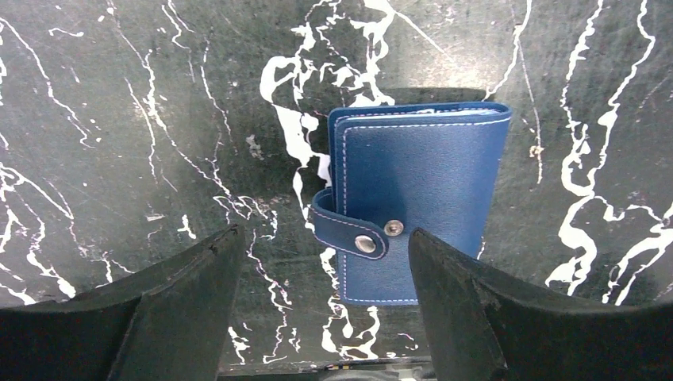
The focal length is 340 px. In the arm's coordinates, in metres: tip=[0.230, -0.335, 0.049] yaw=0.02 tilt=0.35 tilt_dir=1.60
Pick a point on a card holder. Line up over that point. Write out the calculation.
Card holder: pixel (417, 152)
Where the gripper would land: (325, 222)
Gap right in the picture ≈ 0.037 m
Gap up in the picture ≈ 0.034 m
Picture right, in the arm's axes = (cos(yaw), sin(yaw)) = (cos(0.02), sin(0.02)) = (1.000, 0.020)
Picture up, in the arm's axes = (-sin(yaw), cos(yaw)) = (-0.020, 1.000)
Move = gap right × picture right + gap up × picture up = 0.037 × (1.000, 0.020) + 0.034 × (-0.020, 1.000) = (0.036, 0.035) m
Goal = tip + move = (0.230, -0.335) + (0.036, 0.035) = (0.266, -0.300) m
Distance to move = √(0.036² + 0.035²) = 0.050 m
Lined up before the move (within 0.02 m)? 0.050 ≥ 0.02, so no
